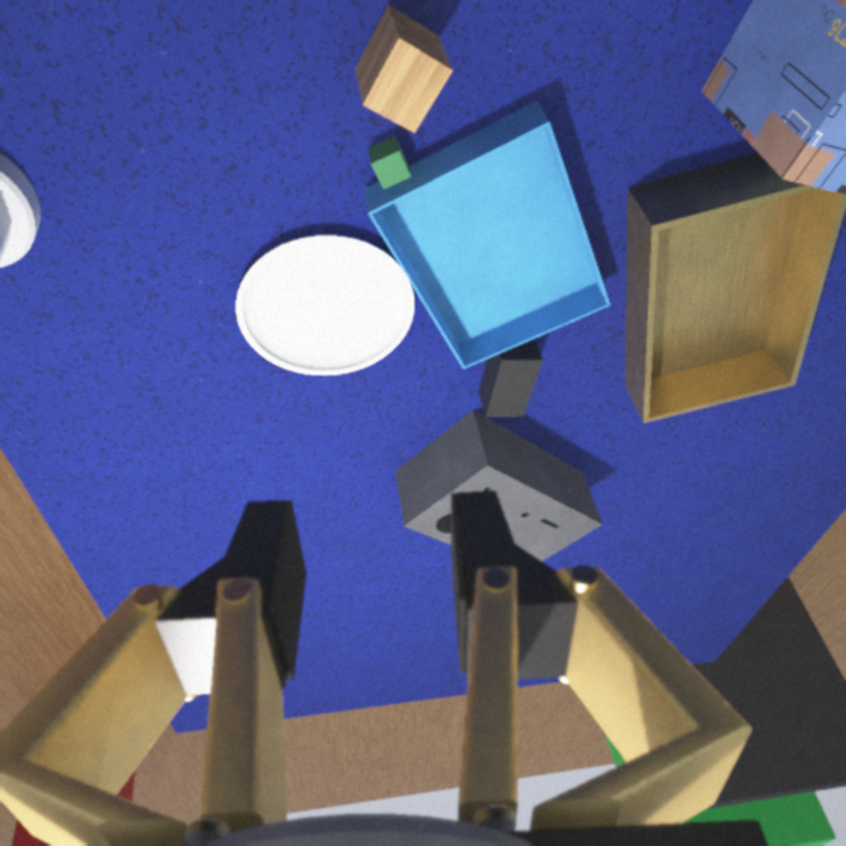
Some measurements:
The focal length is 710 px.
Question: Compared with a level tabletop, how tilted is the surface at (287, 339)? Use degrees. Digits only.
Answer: 1

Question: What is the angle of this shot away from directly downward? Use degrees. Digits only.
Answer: 49

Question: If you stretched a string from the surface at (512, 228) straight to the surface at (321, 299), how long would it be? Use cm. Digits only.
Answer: 16.2

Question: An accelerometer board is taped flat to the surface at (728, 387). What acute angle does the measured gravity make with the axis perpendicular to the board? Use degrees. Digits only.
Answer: 90

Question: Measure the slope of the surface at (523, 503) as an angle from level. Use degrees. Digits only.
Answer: 1

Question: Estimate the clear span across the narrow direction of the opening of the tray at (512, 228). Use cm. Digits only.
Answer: 12.9

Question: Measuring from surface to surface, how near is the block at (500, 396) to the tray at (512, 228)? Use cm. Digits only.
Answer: 0.6

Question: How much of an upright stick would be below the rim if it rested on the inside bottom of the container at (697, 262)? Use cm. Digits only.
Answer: 4.7

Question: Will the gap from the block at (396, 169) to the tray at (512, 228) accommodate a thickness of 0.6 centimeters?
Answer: no

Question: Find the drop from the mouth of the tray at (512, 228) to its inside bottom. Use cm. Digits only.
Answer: 2.9

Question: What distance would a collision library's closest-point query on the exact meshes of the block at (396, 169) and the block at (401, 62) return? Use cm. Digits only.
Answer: 2.7

